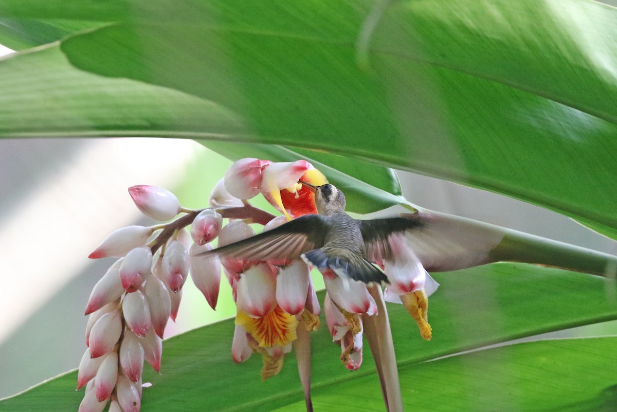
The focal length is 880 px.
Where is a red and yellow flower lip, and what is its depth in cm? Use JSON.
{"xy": [298, 195], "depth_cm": 41.3}
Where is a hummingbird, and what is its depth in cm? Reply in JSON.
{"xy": [327, 240], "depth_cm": 36.9}
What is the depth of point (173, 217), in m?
0.390
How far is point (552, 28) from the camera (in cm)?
34.7
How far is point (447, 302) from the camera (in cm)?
41.6
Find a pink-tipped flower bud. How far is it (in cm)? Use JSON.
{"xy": [205, 272], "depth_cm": 38.0}
